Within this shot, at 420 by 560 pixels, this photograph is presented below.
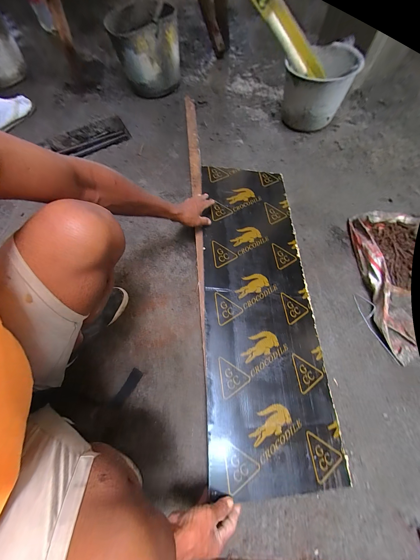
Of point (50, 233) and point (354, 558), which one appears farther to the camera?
point (354, 558)

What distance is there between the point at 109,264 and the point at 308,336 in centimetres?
53.0

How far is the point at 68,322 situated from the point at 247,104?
1198 millimetres

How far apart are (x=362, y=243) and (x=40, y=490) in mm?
850

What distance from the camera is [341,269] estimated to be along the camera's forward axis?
0.66 meters

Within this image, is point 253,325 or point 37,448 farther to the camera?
point 253,325

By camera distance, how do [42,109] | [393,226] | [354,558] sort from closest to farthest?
[354,558]
[393,226]
[42,109]

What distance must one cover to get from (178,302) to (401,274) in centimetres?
68.1

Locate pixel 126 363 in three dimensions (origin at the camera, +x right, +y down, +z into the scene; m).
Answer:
(-0.230, 0.230, 0.565)

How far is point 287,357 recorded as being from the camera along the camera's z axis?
54.0 cm

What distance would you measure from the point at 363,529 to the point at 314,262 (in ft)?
2.06

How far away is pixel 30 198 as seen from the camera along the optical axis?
27.9 cm

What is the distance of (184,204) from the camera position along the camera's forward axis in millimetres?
569

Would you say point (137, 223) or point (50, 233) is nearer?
point (50, 233)

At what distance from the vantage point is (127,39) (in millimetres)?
765

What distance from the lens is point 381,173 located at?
2.615ft

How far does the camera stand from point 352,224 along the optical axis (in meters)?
0.70

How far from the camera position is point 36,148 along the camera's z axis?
263 millimetres

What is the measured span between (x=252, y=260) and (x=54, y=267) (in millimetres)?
494

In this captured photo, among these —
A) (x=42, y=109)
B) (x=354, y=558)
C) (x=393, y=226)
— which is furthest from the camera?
(x=42, y=109)

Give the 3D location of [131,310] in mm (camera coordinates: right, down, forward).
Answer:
(-235, 92, 615)

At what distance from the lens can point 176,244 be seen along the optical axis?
0.70 metres

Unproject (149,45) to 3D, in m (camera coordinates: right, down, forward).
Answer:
(-0.236, -0.909, 0.793)
